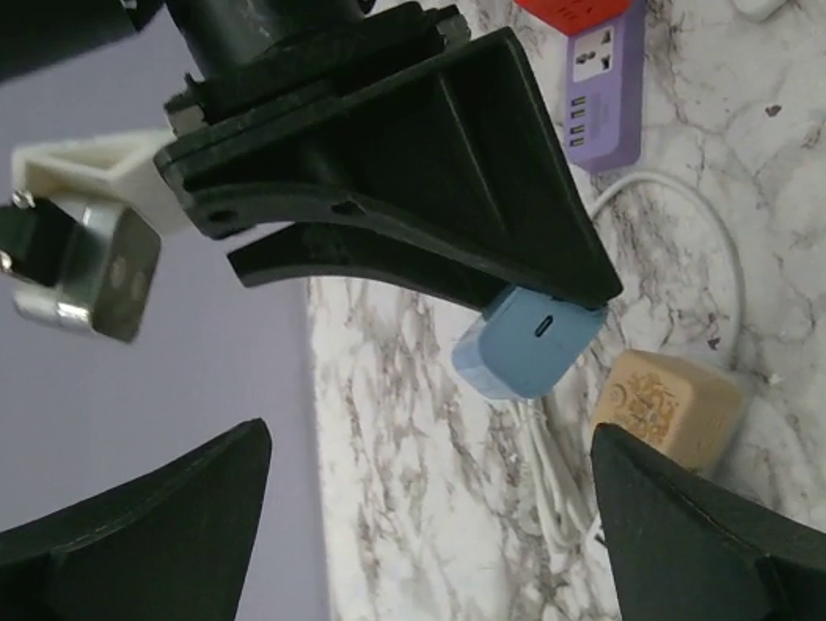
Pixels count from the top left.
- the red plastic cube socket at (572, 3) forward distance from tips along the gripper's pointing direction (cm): 38.7
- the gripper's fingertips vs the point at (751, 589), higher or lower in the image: higher
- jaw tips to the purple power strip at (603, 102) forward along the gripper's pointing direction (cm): 35.1
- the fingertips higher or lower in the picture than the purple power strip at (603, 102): lower
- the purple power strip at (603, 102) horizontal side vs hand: right
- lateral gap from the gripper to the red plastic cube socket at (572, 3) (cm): right 8.8
